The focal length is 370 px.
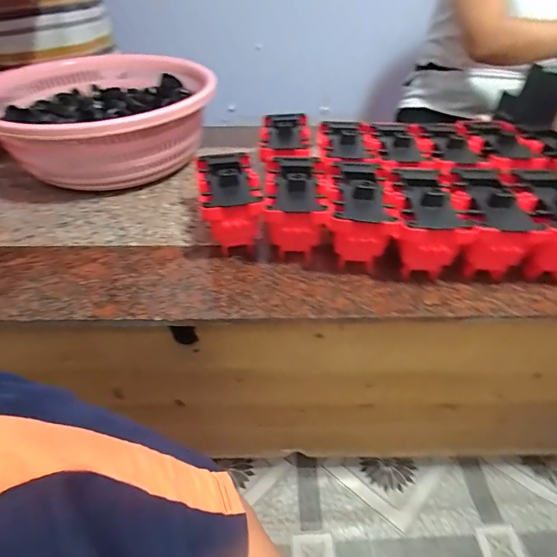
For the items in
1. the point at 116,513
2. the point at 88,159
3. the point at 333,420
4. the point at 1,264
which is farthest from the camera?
the point at 333,420

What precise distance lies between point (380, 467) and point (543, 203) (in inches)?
28.31

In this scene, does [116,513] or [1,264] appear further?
[1,264]

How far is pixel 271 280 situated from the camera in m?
0.470

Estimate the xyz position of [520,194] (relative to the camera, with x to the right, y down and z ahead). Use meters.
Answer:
(0.302, -0.105, 0.460)

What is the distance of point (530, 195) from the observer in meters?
0.459

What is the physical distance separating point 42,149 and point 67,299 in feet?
0.788

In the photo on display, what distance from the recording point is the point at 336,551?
2.562ft

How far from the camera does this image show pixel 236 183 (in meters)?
0.475

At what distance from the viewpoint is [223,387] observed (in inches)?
25.61

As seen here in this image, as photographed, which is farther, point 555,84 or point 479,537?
point 479,537

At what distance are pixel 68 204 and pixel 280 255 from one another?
0.368 m

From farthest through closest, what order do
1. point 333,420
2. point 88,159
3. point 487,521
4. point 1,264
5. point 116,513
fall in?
1. point 487,521
2. point 333,420
3. point 88,159
4. point 1,264
5. point 116,513

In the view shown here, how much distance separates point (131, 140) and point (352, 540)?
892 millimetres

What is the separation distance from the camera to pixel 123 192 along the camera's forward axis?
623 mm

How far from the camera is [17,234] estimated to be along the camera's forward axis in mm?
537

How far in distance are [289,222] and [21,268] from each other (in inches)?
13.91

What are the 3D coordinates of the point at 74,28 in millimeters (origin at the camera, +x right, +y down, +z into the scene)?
(-426, -523, 770)

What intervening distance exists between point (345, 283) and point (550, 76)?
591mm

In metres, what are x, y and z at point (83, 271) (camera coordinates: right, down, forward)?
(-0.255, -0.010, 0.482)

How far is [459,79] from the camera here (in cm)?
99.6

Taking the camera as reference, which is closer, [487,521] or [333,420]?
[333,420]

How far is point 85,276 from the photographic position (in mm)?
474
